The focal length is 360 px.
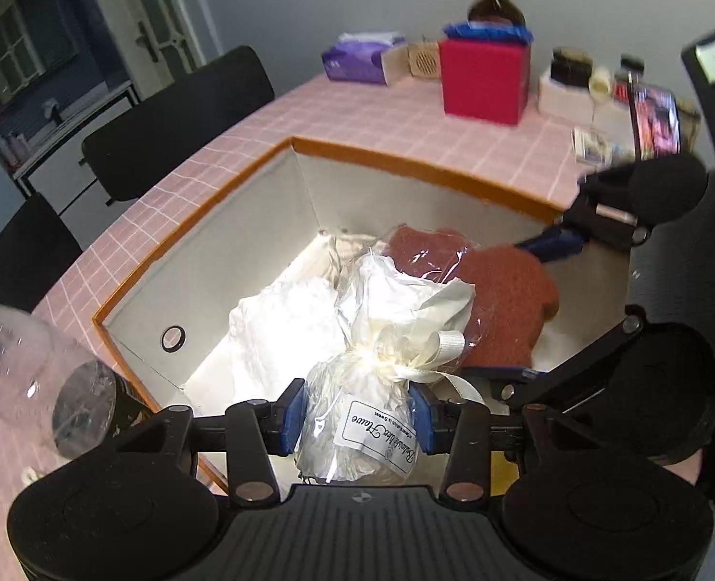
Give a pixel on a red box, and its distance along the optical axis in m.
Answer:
[484, 76], 0.412 m

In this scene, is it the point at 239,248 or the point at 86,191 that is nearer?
the point at 239,248

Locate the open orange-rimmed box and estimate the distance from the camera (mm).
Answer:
(205, 206), 242 mm

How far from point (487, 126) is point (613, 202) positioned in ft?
1.259

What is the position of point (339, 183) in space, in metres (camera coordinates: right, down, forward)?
(-0.015, -0.087, 0.288)

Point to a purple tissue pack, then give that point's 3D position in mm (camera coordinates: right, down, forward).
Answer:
(354, 62), at (-7, -438, 595)

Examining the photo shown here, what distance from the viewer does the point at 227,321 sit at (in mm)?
302

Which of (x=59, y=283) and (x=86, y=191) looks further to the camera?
(x=86, y=191)

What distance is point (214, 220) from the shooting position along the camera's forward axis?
0.827ft

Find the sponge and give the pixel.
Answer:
(508, 293)

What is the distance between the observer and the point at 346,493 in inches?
2.39

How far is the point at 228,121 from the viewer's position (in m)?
0.645

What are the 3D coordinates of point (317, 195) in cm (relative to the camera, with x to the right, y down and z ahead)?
(-3.6, -8.6, 31.6)

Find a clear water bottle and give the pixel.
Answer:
(18, 360)

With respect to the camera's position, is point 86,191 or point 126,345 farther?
point 86,191

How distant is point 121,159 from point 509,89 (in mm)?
669

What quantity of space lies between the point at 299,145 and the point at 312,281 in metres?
0.114

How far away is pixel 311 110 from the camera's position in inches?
22.96

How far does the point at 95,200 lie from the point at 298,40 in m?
1.460

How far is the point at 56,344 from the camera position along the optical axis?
12.1 cm

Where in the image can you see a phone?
(655, 119)

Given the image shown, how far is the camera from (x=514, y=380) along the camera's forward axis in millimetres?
144

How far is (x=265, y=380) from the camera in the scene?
0.812 feet
